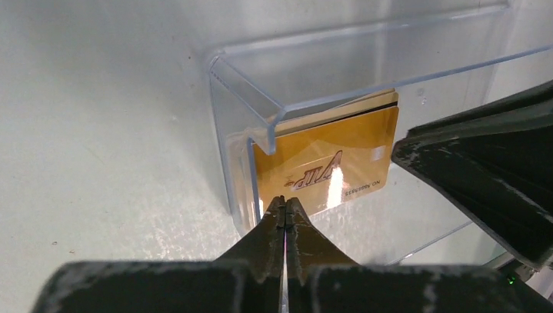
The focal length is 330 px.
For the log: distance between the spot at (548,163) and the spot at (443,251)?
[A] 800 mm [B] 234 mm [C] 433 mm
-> [B]
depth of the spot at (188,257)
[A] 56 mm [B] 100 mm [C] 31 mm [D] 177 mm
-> [D]
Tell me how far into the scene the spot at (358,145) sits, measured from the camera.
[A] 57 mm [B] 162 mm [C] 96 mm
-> [B]
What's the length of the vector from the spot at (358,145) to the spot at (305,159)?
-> 29 mm
